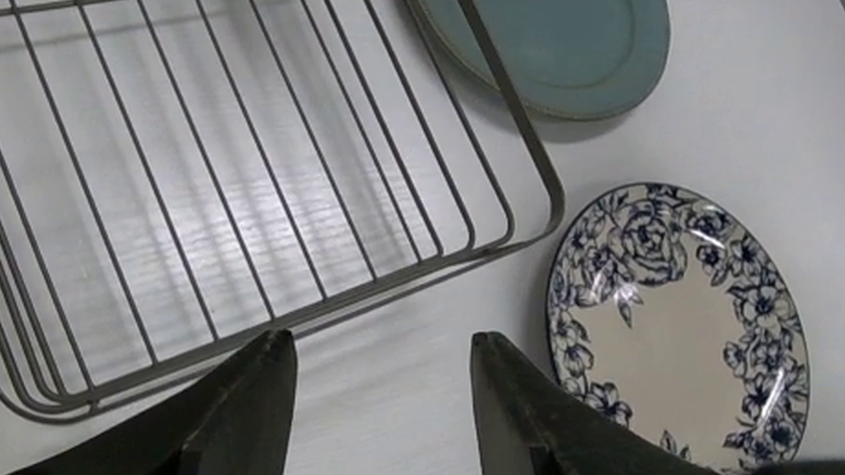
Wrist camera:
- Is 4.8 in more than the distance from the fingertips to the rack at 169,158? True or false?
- False
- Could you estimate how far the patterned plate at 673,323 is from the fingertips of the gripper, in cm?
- Roughly 37.5 cm
